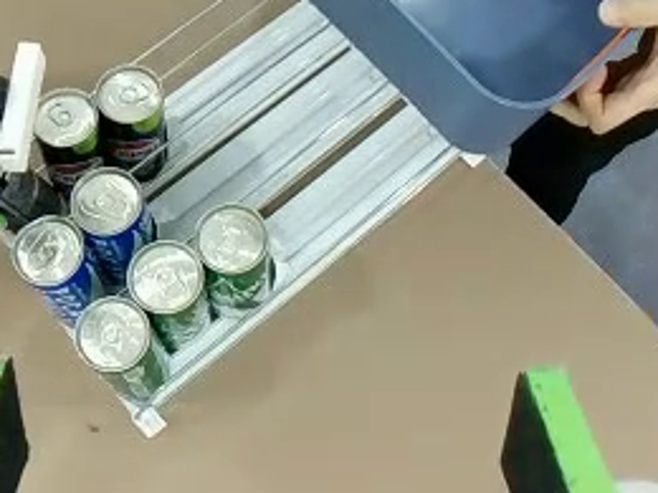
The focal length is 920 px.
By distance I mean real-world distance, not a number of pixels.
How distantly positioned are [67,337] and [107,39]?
0.286 meters

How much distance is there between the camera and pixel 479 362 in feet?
2.455

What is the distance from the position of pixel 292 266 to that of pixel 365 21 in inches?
9.59

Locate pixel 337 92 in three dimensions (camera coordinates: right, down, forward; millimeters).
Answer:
(9, -138, 810)

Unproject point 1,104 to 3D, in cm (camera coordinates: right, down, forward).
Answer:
(-19.4, -8.2, 51.1)

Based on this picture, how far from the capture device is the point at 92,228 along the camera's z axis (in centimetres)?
61.6

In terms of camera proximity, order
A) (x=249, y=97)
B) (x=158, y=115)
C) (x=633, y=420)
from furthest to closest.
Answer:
(x=249, y=97) > (x=633, y=420) > (x=158, y=115)

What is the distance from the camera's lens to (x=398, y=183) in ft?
2.583

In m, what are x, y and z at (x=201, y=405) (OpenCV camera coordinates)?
(-0.101, 0.130, 0.725)

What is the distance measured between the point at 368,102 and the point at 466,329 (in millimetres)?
221

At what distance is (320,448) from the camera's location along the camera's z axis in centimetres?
72.0

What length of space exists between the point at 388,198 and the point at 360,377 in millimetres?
156

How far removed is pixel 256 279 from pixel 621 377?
33.0 cm

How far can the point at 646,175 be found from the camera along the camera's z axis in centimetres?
180.8

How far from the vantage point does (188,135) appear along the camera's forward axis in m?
0.790

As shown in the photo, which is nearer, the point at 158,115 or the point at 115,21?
the point at 158,115

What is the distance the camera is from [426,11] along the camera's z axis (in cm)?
63.2

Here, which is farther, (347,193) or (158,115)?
(347,193)

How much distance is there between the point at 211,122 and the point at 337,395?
10.39 inches

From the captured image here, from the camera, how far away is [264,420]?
724 millimetres

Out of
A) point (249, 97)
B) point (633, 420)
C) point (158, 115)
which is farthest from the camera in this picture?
point (249, 97)

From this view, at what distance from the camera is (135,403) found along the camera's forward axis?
70.6 cm
